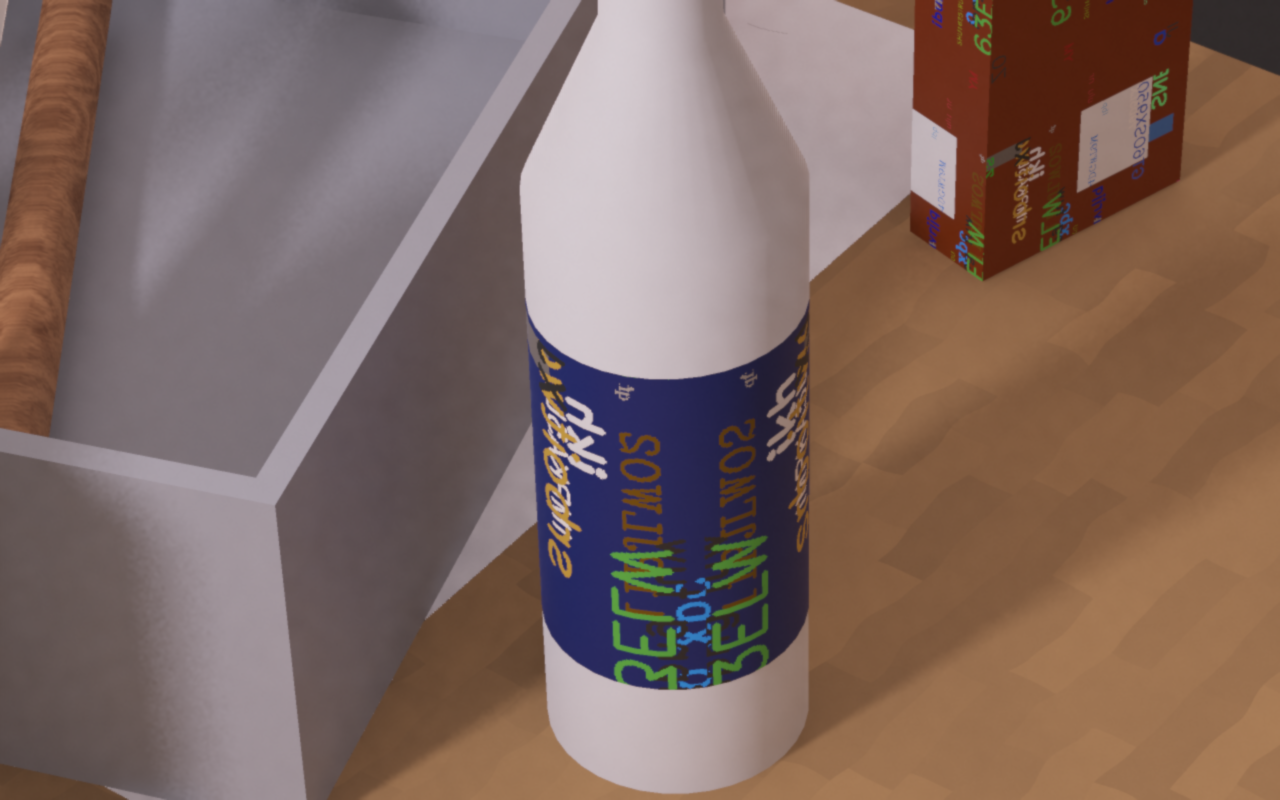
Operator: Kindly provide the distance between point (387, 664) and point (833, 134). Report lengths in millimetres. Number only.
Robot: 310
Operator: Which of point (833, 134) and point (613, 453) is at the front, depth-wise?
Robot: point (613, 453)
Operator: Let me check the distance from point (219, 730) to point (222, 282). Report lengths in millimetres. Number only.
Robot: 249
Operator: Where along the depth axis is point (58, 519), counting from the camera in millimetres? Number only.
Robot: 1081
Operator: What distance is point (219, 730) from the camera at in millimetres? Number only.
Robot: 1113
